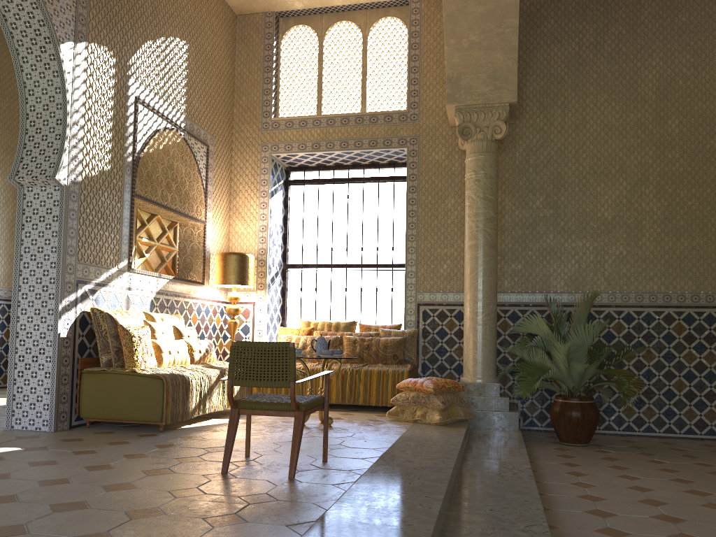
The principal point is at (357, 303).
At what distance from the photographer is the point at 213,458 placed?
630cm

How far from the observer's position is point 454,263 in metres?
11.7

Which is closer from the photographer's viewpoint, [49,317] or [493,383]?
[49,317]

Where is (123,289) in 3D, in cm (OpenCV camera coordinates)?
(-346, -21, 914)

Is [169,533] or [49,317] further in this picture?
[49,317]

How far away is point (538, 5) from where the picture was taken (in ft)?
38.3

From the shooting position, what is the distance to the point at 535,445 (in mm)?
9767

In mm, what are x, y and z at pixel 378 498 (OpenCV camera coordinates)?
(163, 1537, 4878)

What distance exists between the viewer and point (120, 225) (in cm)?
906

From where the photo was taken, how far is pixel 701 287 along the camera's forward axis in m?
10.8

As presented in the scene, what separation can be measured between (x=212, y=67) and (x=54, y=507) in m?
9.65

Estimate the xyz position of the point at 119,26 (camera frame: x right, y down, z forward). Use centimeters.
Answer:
(-347, -403, 901)

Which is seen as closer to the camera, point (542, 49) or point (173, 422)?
point (173, 422)

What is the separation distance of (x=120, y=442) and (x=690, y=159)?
10292 mm

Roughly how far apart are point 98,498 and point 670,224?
10184mm

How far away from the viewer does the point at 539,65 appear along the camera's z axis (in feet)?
38.1

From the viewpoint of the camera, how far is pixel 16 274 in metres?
7.91

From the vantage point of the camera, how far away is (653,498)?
655 cm

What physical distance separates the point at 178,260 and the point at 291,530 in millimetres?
8073

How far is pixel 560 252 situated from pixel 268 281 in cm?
569

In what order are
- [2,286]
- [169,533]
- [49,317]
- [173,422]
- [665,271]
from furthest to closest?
[2,286] → [665,271] → [173,422] → [49,317] → [169,533]

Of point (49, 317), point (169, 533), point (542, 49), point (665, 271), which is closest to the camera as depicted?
point (169, 533)

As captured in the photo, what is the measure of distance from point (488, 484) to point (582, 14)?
9.37 meters
